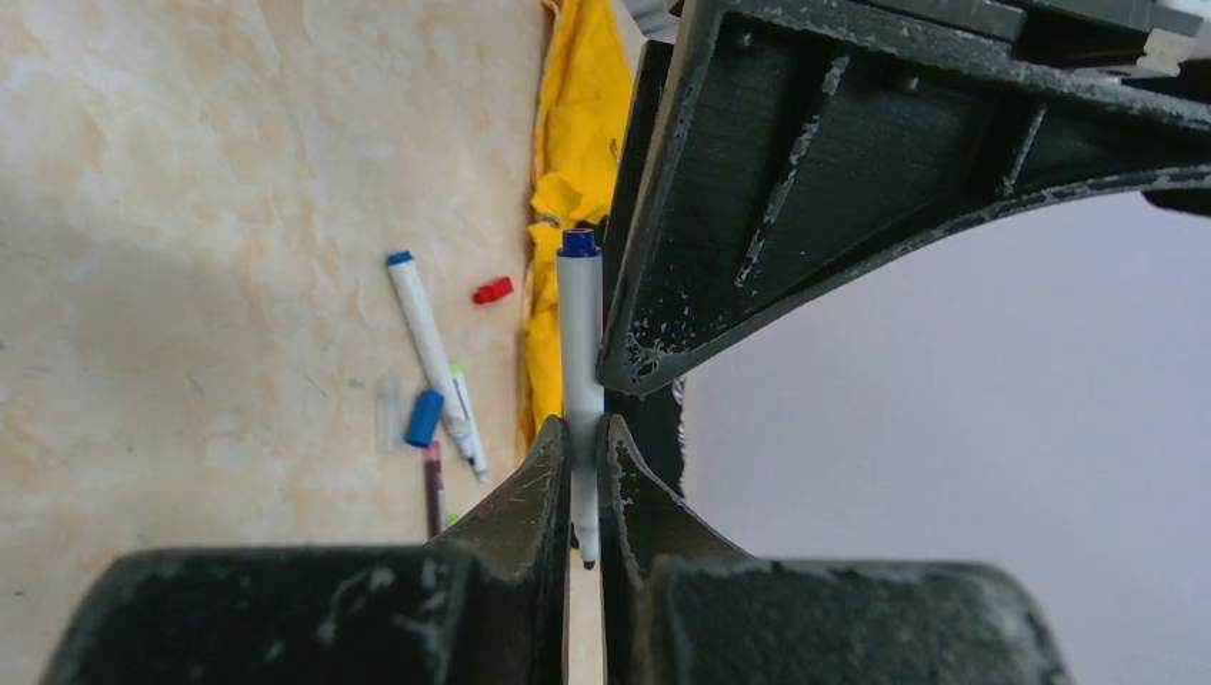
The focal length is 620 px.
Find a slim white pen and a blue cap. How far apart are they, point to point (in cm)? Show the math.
Slim white pen: pixel (402, 264), depth ≈ 34.5 cm
Blue cap: pixel (426, 410), depth ≈ 35.2 cm
Gap across the image ≈ 8.3 cm
Depth gap = 35.2 - 34.5 = 0.7 cm
Straight-line distance = √(gap across the image² + depth gap²) = √(8.3² + 0.7²) = 8.3 cm
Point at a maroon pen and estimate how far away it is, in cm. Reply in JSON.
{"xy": [434, 493], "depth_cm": 35.8}
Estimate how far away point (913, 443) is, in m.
0.57
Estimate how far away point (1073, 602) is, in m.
0.50
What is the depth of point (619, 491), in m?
0.10
